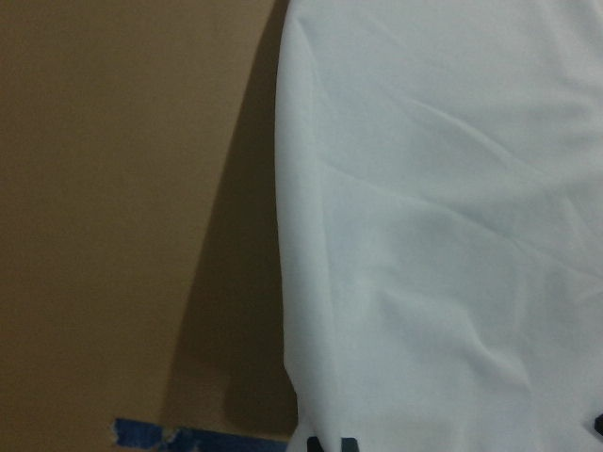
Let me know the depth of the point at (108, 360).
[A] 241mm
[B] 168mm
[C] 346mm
[B]
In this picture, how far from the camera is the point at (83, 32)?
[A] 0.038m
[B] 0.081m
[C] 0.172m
[C]
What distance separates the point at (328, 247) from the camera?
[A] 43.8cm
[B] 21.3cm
[B]
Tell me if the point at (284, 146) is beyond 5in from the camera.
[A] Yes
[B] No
[A]
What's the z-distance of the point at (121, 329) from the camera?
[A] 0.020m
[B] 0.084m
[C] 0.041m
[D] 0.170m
[D]
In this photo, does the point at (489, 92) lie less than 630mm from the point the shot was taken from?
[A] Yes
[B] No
[A]
